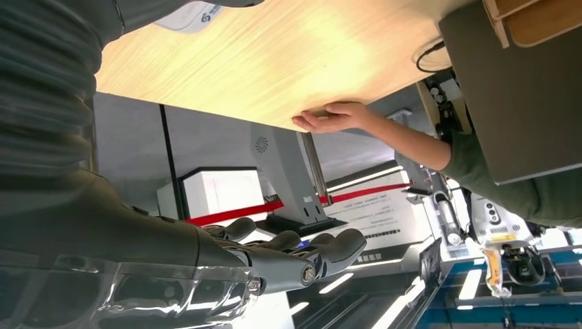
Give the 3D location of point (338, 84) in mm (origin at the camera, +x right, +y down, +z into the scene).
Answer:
(84, -148, 525)

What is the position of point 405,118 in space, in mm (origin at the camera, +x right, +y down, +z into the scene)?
(1297, -560, 3316)

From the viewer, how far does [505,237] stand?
5.421ft

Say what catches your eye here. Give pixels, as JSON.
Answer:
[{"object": "card reader", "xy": [200, 11]}]

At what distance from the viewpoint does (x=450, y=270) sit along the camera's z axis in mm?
4688

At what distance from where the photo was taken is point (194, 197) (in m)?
3.381

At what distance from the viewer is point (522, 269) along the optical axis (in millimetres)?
1726

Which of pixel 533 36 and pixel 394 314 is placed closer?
pixel 533 36

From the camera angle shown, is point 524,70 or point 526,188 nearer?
point 524,70

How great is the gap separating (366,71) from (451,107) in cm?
183.4

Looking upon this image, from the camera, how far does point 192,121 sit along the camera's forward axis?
2.299 meters

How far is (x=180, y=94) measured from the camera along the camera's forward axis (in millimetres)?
429

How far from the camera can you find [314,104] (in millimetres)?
585

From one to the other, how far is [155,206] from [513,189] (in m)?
3.946

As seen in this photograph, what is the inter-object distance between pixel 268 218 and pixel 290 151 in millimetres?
359

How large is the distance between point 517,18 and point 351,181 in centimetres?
610.9

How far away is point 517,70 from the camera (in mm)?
286

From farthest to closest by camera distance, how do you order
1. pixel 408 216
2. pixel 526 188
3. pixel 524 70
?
1. pixel 408 216
2. pixel 526 188
3. pixel 524 70
